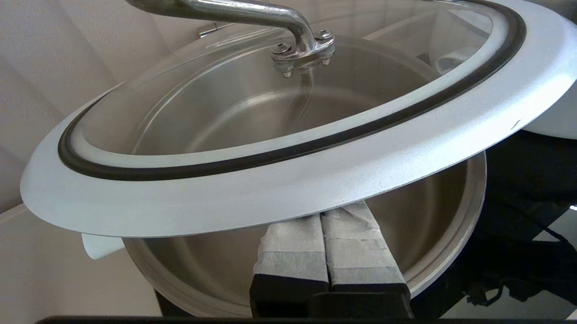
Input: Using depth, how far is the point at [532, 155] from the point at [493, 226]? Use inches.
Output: 4.8
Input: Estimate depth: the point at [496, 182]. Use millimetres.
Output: 346
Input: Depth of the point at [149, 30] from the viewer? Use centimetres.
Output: 37.3
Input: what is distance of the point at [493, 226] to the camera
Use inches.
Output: 12.5
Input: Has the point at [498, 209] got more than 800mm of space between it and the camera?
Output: No.
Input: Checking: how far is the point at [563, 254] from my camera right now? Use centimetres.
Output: 29.0
